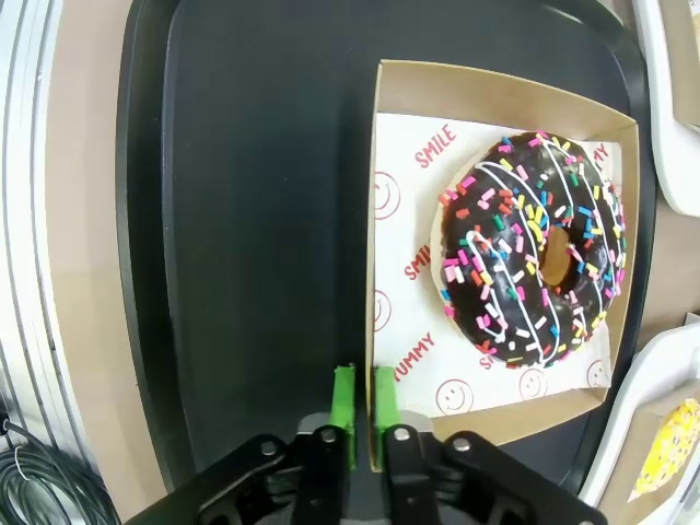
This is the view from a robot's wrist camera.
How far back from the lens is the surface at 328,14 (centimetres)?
The depth of the surface at 328,14 is 13.7 cm.
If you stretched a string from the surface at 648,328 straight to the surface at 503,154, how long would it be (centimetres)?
A straight line from the surface at 648,328 to the surface at 503,154 would be 20.1 cm long.
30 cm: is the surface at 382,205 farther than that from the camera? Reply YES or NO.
NO.
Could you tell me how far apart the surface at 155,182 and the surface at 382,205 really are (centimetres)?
From the surface at 155,182 to the surface at 382,205 it is 8.6 cm.
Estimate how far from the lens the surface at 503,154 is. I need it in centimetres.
Seen from the camera, the surface at 503,154 lies at a depth of 12.2 cm.
